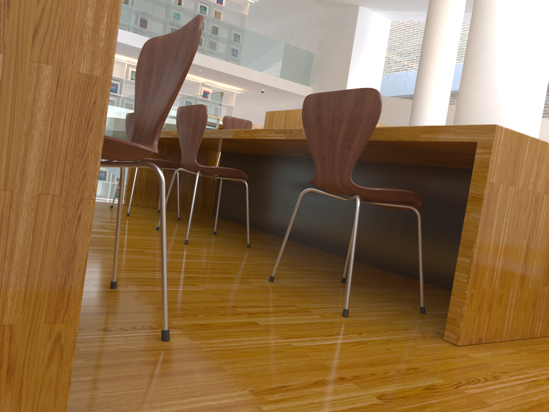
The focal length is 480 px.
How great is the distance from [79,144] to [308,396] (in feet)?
1.89

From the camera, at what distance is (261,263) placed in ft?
6.94

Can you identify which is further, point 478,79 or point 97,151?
point 478,79

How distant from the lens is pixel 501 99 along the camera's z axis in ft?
7.78

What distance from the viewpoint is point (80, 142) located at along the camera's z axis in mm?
550

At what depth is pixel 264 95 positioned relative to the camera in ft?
36.4

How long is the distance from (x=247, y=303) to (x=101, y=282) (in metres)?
0.43

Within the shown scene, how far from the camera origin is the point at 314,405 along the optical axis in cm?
81

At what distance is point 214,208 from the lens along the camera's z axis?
4.14m

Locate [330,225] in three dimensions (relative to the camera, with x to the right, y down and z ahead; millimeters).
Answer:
(338, 115, 2867)

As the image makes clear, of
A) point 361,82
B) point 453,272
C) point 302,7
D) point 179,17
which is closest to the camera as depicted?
point 453,272

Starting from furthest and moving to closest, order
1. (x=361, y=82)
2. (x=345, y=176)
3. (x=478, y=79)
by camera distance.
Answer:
(x=361, y=82)
(x=478, y=79)
(x=345, y=176)

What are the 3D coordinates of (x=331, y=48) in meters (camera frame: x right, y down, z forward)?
(1.19, -3.33, 10.04)

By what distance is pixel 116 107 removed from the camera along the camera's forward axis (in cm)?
379

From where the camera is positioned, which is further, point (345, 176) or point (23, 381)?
point (345, 176)

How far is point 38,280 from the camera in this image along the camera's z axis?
545mm

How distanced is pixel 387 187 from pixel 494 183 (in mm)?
1237

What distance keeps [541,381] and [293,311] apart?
64 centimetres

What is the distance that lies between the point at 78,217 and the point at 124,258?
4.15 feet

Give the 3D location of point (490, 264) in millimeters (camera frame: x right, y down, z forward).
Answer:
(601, 164, 1325)

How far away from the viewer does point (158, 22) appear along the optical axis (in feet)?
28.1

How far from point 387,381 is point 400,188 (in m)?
1.60

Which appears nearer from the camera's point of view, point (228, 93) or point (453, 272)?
point (453, 272)
